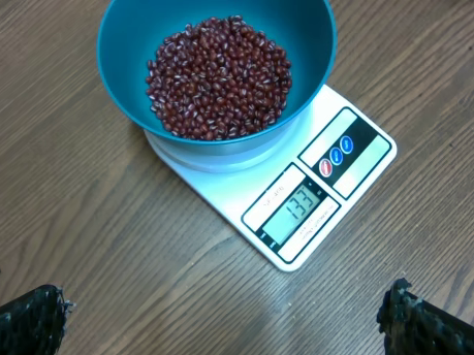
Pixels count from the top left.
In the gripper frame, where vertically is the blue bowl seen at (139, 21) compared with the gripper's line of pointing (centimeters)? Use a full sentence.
To bring the jaws onto the blue bowl seen at (139, 21) vertically in the wrist view, the gripper should travel 7.4 centimetres up.
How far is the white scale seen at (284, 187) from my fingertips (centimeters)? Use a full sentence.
From the end effector fingertips to the white scale seen at (284, 187) it is 19.5 centimetres.
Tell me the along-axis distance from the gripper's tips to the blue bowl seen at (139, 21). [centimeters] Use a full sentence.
The remaining forward travel before the fingers are even with the blue bowl seen at (139, 21) is 23.2 centimetres.
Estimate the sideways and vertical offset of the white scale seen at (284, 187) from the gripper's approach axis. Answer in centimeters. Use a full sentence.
The sideways and vertical offset from the gripper's axis to the white scale seen at (284, 187) is 4.7 centimetres right and 5.2 centimetres down.
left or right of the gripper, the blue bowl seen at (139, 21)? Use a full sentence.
Relative to the gripper, the blue bowl seen at (139, 21) is on the left.
